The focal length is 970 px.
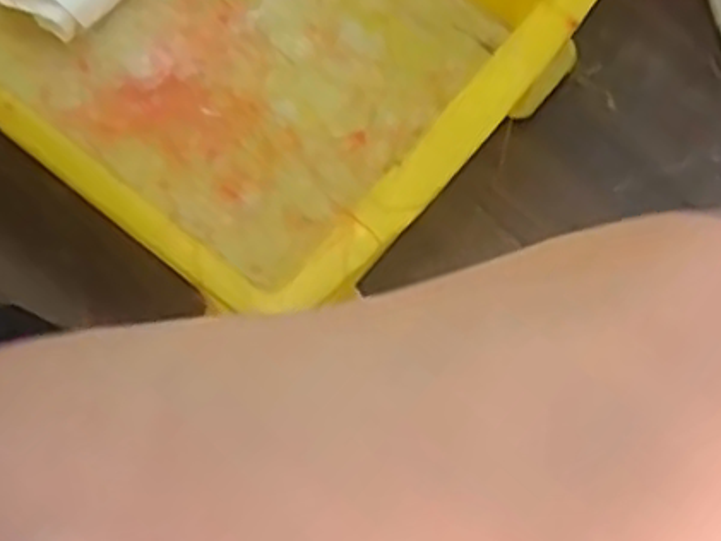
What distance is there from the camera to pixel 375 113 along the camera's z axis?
368mm

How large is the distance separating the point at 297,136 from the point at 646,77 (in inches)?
5.38

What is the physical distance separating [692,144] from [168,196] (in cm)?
19.5

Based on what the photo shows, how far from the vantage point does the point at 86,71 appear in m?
0.37

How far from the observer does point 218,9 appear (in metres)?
0.38

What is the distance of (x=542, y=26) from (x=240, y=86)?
0.12 m

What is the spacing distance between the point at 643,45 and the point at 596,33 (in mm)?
19

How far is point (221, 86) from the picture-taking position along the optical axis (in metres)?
0.37

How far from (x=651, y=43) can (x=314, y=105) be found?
5.28 inches

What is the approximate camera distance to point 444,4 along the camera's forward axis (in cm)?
39.2

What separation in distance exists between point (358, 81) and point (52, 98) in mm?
113

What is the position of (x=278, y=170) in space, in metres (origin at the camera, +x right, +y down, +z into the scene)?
(-0.030, -0.037, 0.358)

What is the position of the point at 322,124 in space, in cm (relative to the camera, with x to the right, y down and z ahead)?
(-1.4, -5.4, 36.1)

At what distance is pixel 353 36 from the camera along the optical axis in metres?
0.38

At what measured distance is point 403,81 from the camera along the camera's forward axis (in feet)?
1.23

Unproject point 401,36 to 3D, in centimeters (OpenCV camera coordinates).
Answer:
(1.6, -9.1, 38.2)

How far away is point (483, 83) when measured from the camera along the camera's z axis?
0.29m

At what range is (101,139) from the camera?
0.36 meters
